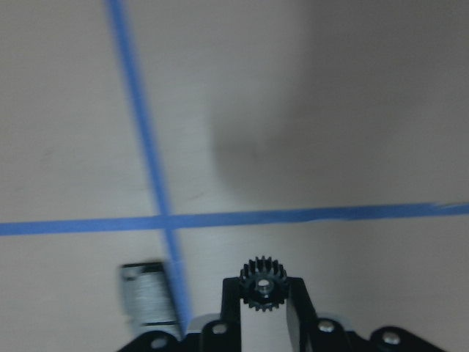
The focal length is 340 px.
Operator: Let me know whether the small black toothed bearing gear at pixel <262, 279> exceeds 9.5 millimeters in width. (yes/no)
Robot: yes
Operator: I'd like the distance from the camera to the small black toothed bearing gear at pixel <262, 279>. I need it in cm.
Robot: Approximately 14.7 centimeters.
